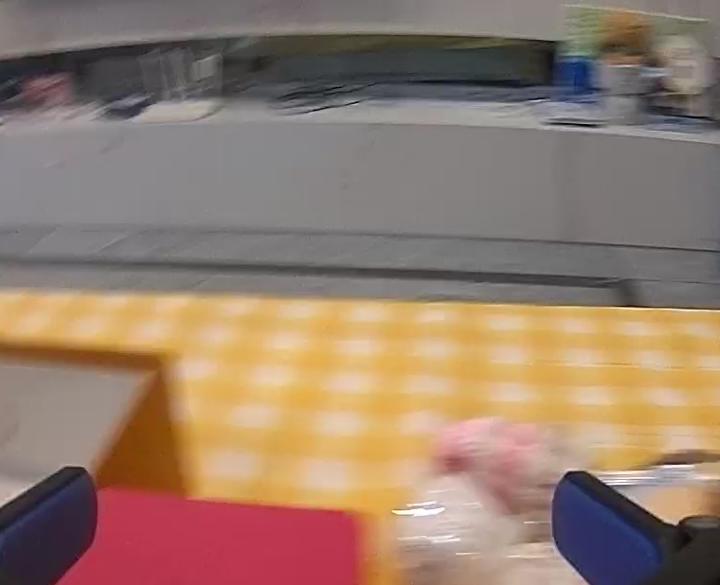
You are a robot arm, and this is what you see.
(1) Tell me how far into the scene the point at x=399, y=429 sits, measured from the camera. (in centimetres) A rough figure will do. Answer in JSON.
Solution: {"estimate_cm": 49}
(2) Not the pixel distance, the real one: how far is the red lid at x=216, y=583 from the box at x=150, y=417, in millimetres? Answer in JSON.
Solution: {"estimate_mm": 134}
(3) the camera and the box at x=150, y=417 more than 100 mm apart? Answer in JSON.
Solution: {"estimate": true}
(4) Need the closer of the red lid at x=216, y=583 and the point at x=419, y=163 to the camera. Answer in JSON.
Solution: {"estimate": "red lid at x=216, y=583"}
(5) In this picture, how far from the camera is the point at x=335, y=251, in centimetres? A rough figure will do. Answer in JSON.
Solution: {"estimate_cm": 177}
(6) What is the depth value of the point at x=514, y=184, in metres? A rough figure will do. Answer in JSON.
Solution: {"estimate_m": 1.74}
